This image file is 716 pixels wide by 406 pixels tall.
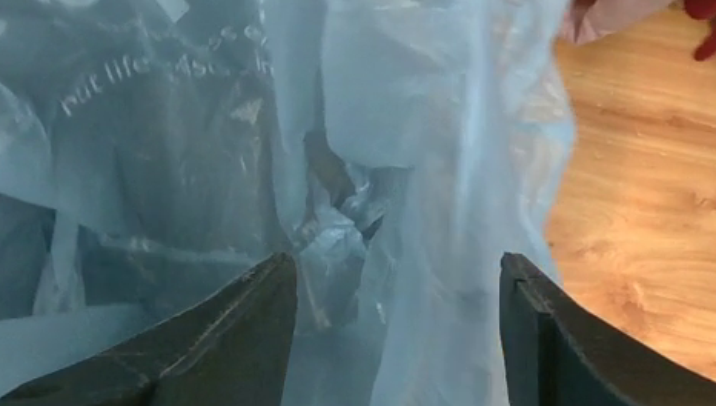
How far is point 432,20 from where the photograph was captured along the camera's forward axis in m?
0.181

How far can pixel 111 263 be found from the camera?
0.412m

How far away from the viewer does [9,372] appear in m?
0.298

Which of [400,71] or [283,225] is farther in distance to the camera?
[283,225]

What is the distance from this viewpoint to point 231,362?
100 mm

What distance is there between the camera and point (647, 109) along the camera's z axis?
0.472 metres

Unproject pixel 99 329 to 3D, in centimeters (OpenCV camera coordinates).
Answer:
(-13.6, 6.7, 36.8)

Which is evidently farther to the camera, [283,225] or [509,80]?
[283,225]

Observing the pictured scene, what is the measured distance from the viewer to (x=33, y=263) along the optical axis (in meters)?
0.367

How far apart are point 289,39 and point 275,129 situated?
10.8cm

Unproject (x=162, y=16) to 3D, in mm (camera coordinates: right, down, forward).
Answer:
(-89, -86, 309)

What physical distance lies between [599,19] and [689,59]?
0.477 feet

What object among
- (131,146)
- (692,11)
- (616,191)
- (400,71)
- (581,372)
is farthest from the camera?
(616,191)

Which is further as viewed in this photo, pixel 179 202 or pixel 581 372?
pixel 179 202

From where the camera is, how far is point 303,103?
0.311 meters

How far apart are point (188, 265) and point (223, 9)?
176mm

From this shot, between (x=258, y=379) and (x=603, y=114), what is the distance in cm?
42.0

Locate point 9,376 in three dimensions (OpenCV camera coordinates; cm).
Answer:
(-14.7, 7.3, 29.7)

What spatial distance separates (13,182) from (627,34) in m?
0.406

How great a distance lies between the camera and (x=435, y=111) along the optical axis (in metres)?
0.184

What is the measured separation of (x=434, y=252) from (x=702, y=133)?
0.377 metres

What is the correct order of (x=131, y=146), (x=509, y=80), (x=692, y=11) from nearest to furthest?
(x=509, y=80), (x=692, y=11), (x=131, y=146)

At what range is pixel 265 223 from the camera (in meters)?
0.412
